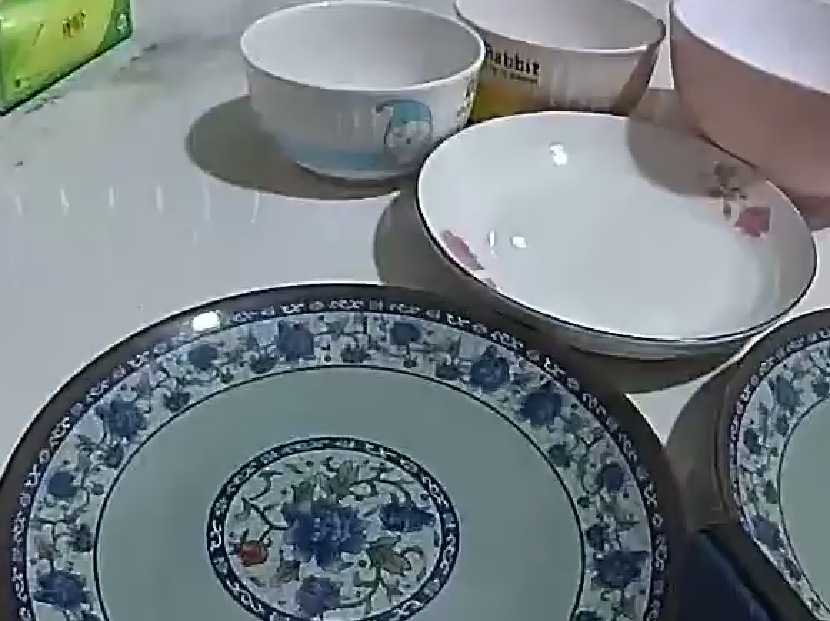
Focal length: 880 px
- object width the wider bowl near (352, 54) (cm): 10
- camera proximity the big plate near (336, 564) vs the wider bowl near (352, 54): big plate
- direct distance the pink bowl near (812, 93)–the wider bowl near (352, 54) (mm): 231
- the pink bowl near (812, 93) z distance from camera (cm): 32
